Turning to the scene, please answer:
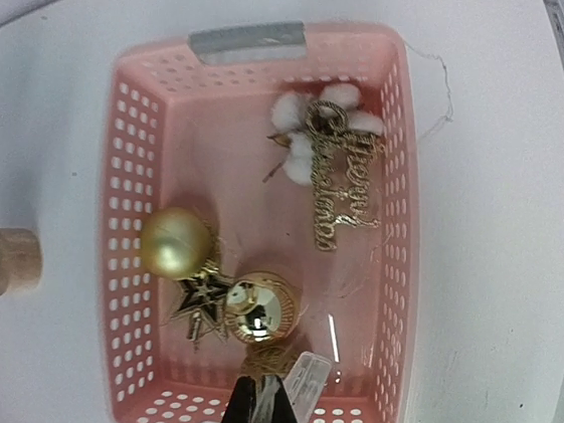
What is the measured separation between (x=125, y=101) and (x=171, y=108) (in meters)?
0.066

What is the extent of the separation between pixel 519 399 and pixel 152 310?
35.6cm

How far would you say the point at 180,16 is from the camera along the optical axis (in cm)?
30.9

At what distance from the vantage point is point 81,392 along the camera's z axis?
0.992 ft

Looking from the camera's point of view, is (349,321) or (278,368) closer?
(278,368)

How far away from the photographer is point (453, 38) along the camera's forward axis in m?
0.272

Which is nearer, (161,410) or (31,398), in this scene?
(161,410)

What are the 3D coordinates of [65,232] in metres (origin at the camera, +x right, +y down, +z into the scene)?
(-0.226, 0.022, 0.313)

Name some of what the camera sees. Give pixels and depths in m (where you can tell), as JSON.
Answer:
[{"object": "shiny gold ball", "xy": [261, 307], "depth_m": 0.234}, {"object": "gold script ornament", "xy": [342, 190], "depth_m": 0.267}, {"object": "thin thread", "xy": [446, 82]}, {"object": "white cotton sprig", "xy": [305, 126], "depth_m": 0.262}, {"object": "grey handle", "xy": [247, 40], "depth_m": 0.213}, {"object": "matte gold ball", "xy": [175, 241], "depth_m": 0.245}]

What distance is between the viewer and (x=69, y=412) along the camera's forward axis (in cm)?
30.4

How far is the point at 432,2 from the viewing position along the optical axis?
27.6cm

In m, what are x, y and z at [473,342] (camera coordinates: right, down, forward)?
(0.168, 0.113, 0.256)

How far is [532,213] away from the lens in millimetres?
255

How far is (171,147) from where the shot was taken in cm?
29.9

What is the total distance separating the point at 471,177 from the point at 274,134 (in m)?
0.172

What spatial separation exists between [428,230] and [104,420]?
1.254 ft

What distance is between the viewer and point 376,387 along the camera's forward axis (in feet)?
0.800
